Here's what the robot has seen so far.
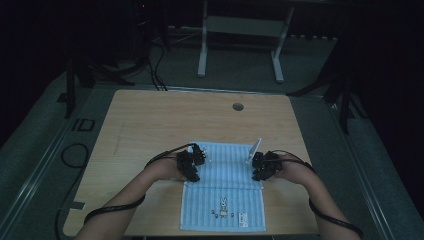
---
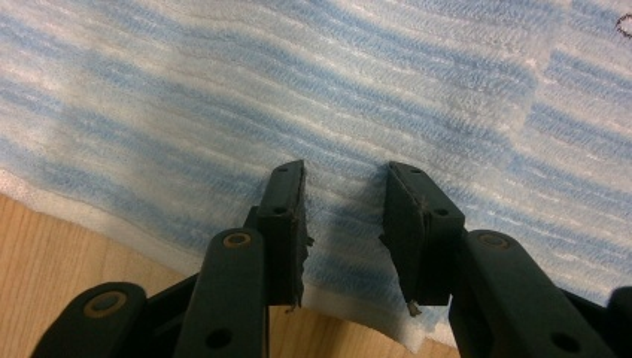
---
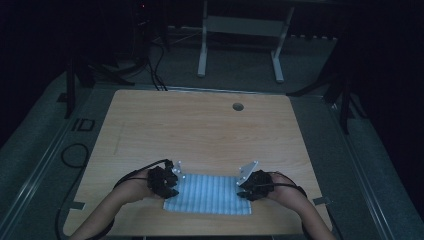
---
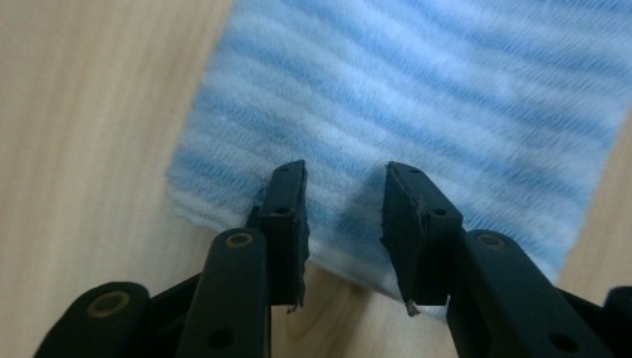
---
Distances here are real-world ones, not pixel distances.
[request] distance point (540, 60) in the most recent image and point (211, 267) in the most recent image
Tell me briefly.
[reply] Roughly 5.8 inches.
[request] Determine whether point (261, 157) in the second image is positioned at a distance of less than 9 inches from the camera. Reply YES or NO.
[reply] YES
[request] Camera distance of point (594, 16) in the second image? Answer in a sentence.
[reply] I'd say 4.7 inches.
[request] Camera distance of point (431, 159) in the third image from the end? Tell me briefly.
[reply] About 4.8 inches.
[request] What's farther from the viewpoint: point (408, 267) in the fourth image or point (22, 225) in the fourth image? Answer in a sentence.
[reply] Point (22, 225) in the fourth image is more distant.
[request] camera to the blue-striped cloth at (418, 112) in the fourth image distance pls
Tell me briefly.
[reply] Approximately 4.5 inches.
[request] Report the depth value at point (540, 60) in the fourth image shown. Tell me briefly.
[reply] Approximately 5.2 inches.
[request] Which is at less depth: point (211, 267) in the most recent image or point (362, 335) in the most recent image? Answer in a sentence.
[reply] I'd say point (211, 267) in the most recent image.
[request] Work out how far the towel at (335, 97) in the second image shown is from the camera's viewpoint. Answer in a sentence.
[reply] I'd estimate 4.8 inches.
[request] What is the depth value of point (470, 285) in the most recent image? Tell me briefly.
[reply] About 2.5 inches.
